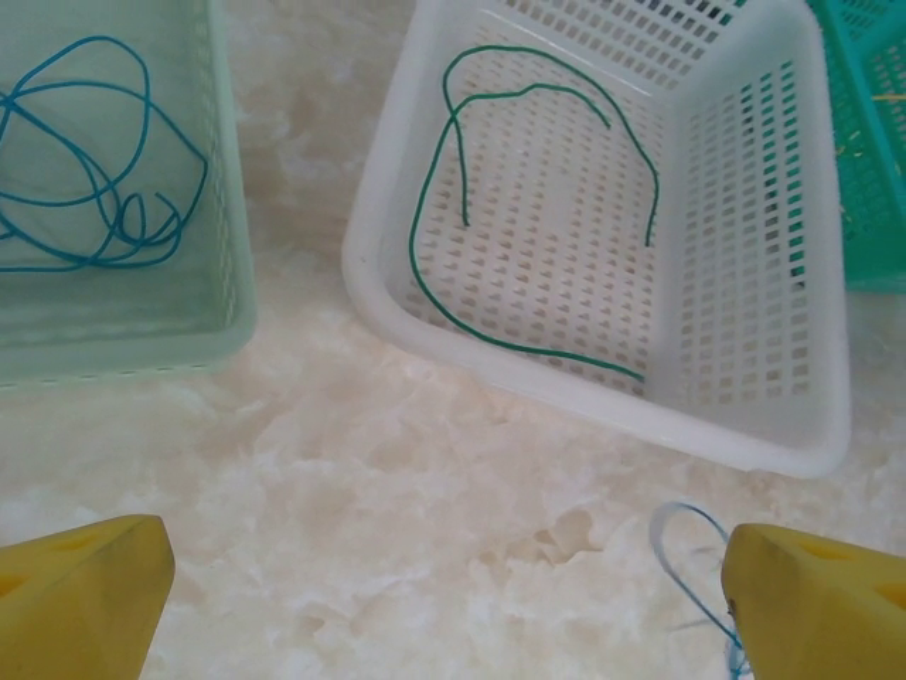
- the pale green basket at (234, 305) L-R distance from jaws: left: 8.6 centimeters
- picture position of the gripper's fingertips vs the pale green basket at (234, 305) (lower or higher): lower
